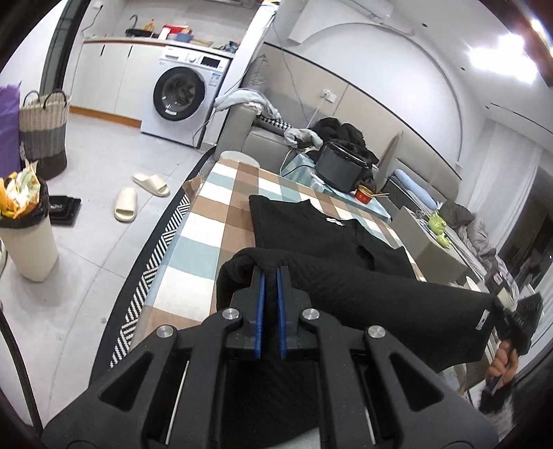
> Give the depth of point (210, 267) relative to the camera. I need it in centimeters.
30 centimeters
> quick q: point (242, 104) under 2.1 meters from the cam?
yes
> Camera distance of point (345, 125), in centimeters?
224 centimeters
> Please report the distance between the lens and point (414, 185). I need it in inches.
104 inches
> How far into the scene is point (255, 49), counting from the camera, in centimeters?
147 centimeters
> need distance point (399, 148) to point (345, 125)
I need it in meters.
1.21 meters
